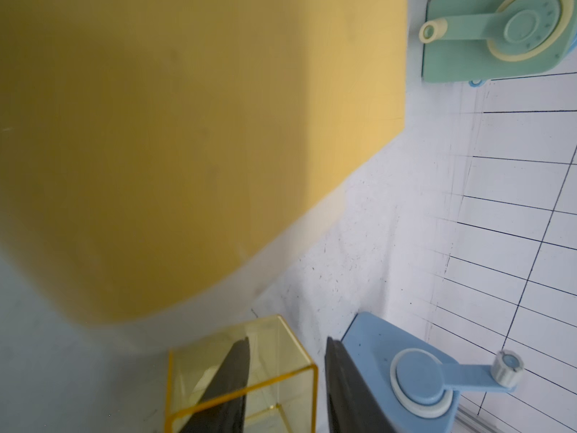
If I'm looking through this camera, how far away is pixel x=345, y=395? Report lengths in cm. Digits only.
6.8
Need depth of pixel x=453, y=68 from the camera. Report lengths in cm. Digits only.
17.6
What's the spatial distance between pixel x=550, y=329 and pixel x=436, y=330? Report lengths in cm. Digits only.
20.9
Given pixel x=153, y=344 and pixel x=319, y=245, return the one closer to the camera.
pixel x=153, y=344
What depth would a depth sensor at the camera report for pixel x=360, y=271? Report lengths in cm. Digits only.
18.8
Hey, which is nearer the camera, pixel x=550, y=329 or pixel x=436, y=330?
pixel x=550, y=329
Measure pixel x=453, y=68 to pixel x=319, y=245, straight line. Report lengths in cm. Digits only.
15.9
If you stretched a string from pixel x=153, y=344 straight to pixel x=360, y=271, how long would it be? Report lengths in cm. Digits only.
14.8
